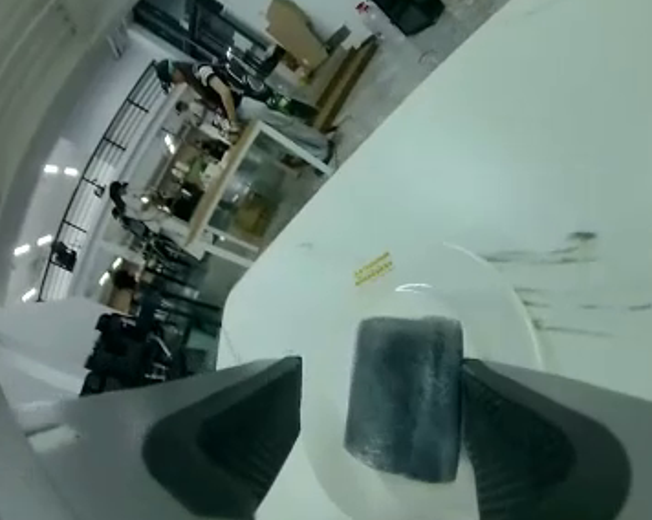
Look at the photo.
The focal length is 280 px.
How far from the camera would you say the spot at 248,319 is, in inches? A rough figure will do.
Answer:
15in
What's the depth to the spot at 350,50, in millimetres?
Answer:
3261mm
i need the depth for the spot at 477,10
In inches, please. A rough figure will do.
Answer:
58in
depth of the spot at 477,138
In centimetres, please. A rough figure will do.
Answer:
15cm
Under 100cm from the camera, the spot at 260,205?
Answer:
No
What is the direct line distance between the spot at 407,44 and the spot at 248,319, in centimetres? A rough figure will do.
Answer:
303cm
